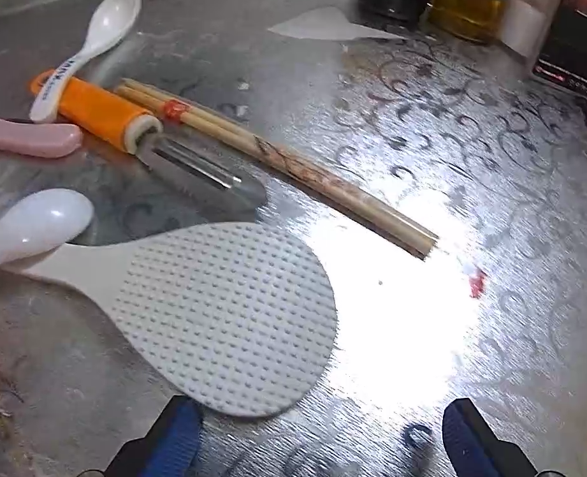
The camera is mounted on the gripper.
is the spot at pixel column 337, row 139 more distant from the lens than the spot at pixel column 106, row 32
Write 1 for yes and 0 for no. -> 0
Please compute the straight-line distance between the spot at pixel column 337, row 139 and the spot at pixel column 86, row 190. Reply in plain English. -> The spot at pixel column 337, row 139 and the spot at pixel column 86, row 190 are 12.4 centimeters apart.
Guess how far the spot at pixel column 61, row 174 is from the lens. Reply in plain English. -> From the viewpoint of this photo, the spot at pixel column 61, row 174 is 17.1 centimeters away.
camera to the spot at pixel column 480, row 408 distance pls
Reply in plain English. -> Relative to the camera, the spot at pixel column 480, row 408 sits at a depth of 12.2 centimeters.
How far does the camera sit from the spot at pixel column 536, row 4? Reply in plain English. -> From the viewpoint of this photo, the spot at pixel column 536, row 4 is 24.0 centimeters away.
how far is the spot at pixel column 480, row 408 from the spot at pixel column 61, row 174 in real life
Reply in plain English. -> The segment joining the spot at pixel column 61, row 174 and the spot at pixel column 480, row 408 has a length of 21.4 centimeters.
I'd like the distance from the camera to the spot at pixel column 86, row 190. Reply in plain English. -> The spot at pixel column 86, row 190 appears at a camera distance of 16.5 centimeters.
